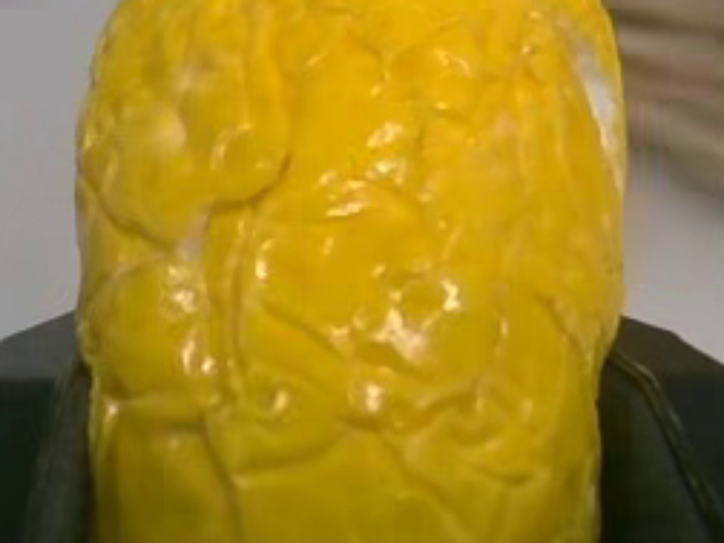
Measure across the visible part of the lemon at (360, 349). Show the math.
Real size ≈ 3.5 cm
Endpoints: (79, 349), (610, 349)
Size in the image = 610 - 79 = 531 px
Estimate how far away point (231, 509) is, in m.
0.065
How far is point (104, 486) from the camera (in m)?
0.070
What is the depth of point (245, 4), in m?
0.075
